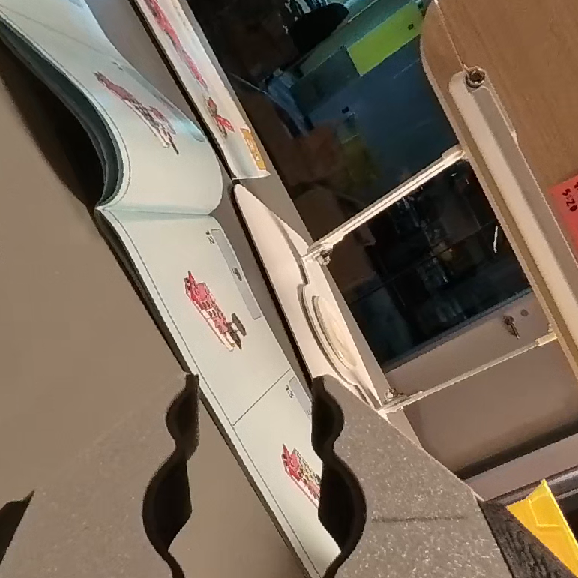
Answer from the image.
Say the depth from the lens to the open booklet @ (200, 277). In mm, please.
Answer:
305 mm.
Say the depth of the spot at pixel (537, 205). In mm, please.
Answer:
409 mm.
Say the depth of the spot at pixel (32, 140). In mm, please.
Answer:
238 mm.
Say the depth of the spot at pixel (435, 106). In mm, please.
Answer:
4778 mm.
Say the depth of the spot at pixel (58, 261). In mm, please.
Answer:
208 mm.
